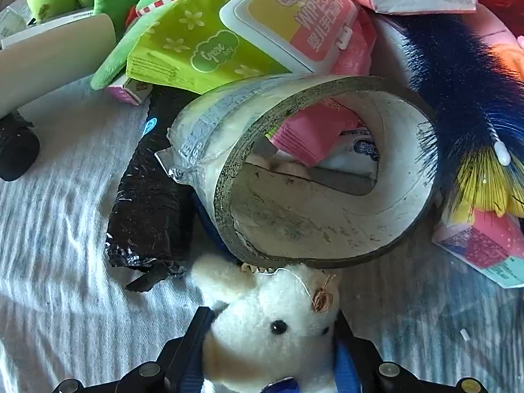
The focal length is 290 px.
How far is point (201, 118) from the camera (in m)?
0.084
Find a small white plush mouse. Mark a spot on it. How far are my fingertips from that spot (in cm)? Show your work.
Where the fingertips would meet: pixel (271, 312), depth ≈ 13.1 cm
Small white plush mouse: pixel (269, 345), depth ≈ 9.5 cm
Forward = object depth - fingertip depth = 9.5 - 13.1 = -3.6 cm
Right of the fingertips ≈ 0.0 cm
Down from the fingertips ≈ 0.3 cm
Distance = √(forward² + right² + down²) = √((-3.6)² + 0.0² + 0.3²) = 3.6 cm
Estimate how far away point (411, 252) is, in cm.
15.0
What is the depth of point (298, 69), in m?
0.113
